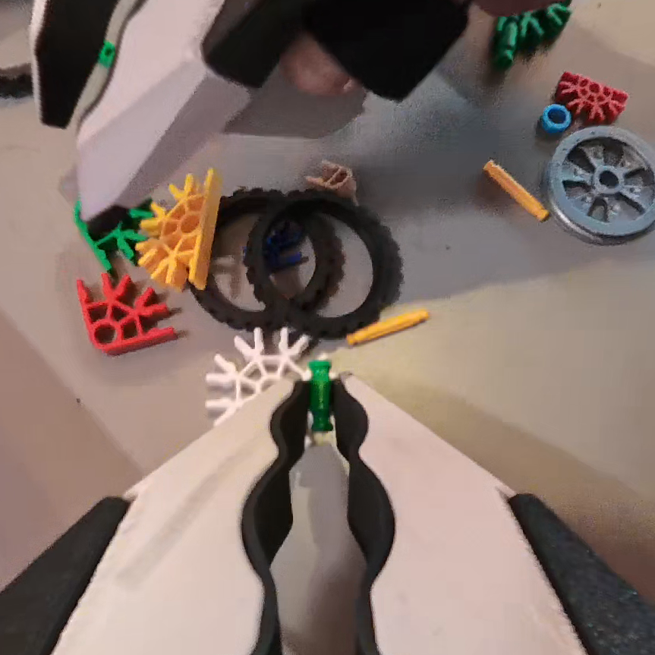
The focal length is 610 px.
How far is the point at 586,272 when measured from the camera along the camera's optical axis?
0.201m

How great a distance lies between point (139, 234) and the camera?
19.2 centimetres

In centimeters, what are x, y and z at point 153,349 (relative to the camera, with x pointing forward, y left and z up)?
(18.5, 5.2, -0.8)

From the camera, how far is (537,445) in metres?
0.179

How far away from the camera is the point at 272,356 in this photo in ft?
0.588

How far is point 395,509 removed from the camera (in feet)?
0.293

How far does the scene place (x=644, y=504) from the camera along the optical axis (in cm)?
17.3

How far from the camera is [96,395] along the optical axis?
178 millimetres

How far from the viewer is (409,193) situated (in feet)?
0.685

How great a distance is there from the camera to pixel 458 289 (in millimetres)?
197

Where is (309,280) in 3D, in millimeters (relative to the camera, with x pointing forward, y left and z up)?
(195, 5, 12)

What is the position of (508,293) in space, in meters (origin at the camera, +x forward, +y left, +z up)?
(0.197, -0.057, 0.009)
